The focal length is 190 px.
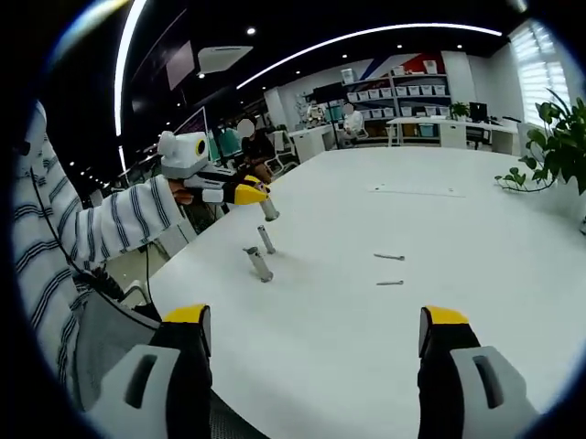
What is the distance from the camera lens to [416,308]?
0.204 metres

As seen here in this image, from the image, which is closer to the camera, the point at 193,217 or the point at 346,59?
the point at 193,217

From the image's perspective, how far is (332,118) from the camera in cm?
334.0

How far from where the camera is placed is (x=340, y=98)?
10.262 feet

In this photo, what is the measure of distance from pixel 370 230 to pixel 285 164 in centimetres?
350.6

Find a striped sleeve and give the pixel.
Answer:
[102, 238]

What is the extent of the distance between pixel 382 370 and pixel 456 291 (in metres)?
0.149

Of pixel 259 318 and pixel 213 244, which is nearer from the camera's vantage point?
pixel 259 318

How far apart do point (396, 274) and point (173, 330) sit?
0.280 meters

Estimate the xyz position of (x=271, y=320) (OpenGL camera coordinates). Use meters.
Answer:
(-0.049, -0.138, -0.252)

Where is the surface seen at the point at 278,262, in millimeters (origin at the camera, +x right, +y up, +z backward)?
(-51, -72, -364)

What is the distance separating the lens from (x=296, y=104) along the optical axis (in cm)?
531.9

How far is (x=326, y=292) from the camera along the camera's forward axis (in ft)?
0.903

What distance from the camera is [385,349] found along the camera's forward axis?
0.174m

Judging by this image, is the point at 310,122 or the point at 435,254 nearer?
the point at 435,254

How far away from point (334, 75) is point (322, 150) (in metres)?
2.940

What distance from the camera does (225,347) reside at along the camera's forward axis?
0.220 metres

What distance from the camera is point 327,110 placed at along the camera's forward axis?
3521 millimetres
